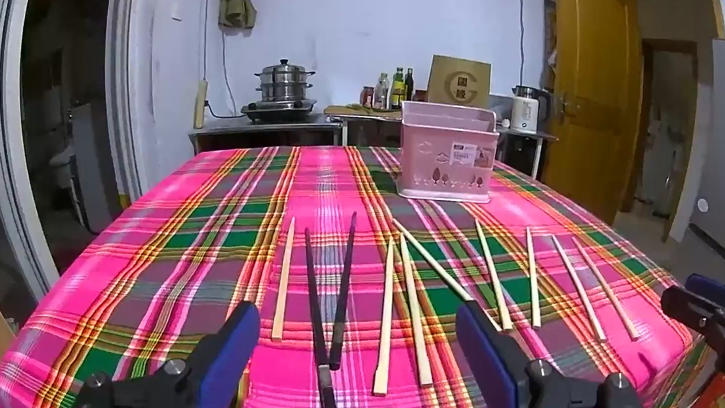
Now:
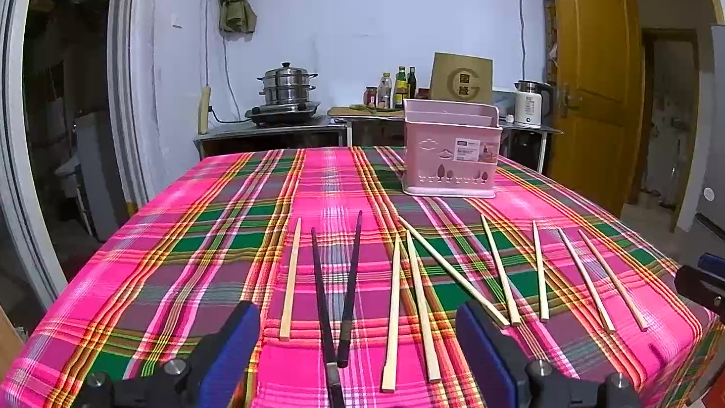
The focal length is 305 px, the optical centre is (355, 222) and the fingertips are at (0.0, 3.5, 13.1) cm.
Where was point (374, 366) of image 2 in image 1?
[366, 369]
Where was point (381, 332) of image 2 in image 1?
[373, 335]
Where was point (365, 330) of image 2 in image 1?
[357, 332]
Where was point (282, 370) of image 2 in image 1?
[274, 371]
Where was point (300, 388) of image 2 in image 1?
[292, 390]
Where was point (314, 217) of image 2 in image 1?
[307, 217]
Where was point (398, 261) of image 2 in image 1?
[391, 263]
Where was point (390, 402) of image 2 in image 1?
[382, 405]
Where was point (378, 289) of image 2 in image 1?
[371, 291]
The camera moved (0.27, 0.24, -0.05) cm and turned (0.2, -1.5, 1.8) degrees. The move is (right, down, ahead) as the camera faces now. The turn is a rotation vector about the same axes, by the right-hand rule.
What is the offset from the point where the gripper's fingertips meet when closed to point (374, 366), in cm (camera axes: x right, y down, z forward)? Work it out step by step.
Match in image 1: (366, 369)
Lens distortion: small
With the camera's turn undone = (366, 369) rotated by (-0.2, 1.5, -1.8) degrees = (379, 370)
Shift in x = 379 − 374 = 5 px, too small to triangulate
Estimated depth ≈ 17.7 cm
Right of the camera ≈ 1.2 cm
Down from the camera ≈ 9.0 cm
From the fingertips = (right, down, depth) − fingertips = (1.2, 9.0, 17.7) − (0.0, 3.5, 13.1) = (1.2, 5.5, 4.6) cm
Between the fingers? no
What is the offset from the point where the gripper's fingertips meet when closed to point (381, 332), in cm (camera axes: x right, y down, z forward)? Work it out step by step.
Match in image 1: (373, 335)
Lens distortion: small
With the camera's turn undone = (373, 335) rotated by (-0.2, 1.5, -1.8) degrees = (385, 336)
Shift in x = 385 − 381 = 4 px, too small to triangulate
Estimated depth ≈ 20.4 cm
Right of the camera ≈ 1.8 cm
Down from the camera ≈ 7.8 cm
From the fingertips = (right, down, depth) − fingertips = (1.8, 7.8, 20.4) − (0.0, 3.5, 13.1) = (1.8, 4.3, 7.3) cm
Between the fingers? no
